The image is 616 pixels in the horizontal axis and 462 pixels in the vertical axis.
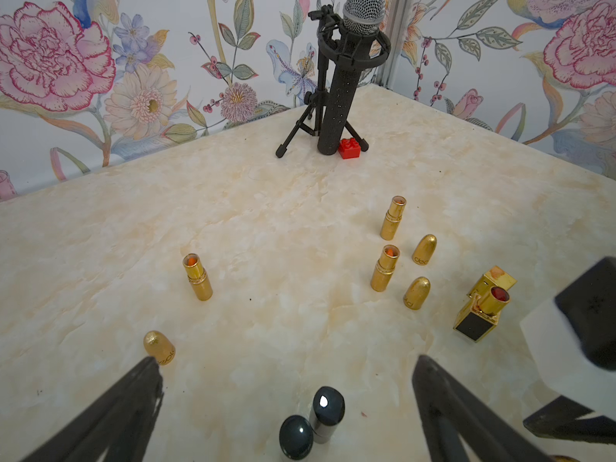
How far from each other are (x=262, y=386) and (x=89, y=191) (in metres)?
0.40

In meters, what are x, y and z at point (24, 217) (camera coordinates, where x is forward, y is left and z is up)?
(0.350, 0.422, 0.018)

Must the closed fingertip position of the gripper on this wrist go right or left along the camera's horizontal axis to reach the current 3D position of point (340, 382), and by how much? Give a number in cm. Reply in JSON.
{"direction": "right", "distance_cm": 3.6}

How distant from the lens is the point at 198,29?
449 millimetres

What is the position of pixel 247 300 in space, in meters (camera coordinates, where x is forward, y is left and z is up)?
(0.291, 0.070, -0.073)

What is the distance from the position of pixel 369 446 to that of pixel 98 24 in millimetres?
605

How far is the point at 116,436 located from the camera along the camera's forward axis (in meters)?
0.07

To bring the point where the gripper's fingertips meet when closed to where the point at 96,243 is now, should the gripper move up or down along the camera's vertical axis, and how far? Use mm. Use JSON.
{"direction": "up", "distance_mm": 32}

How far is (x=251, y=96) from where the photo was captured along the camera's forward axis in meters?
0.58

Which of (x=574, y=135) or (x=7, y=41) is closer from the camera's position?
(x=7, y=41)

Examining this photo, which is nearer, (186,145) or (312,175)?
(312,175)

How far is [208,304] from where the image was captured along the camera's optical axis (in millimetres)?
284

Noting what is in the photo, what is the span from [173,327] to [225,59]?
1.591ft

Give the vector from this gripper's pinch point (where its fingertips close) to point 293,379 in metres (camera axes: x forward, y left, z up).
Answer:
(0.147, 0.007, -0.080)

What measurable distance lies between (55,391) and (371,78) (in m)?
0.91

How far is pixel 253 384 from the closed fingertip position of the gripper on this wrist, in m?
0.17

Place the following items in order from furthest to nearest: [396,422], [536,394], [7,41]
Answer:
[7,41] → [536,394] → [396,422]

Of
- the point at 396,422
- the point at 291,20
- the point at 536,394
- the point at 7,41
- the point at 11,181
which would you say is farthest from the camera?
the point at 291,20

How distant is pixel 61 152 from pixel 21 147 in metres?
0.05

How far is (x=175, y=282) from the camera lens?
0.30m

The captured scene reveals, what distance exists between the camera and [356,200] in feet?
1.36

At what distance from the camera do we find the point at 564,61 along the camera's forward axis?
51.9 cm

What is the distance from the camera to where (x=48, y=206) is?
369mm

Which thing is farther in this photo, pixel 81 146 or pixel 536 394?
pixel 81 146

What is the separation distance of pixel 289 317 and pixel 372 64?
31.1 cm

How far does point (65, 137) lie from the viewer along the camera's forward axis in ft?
1.35

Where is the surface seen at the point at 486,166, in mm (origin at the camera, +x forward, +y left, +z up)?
(490, -316, 109)
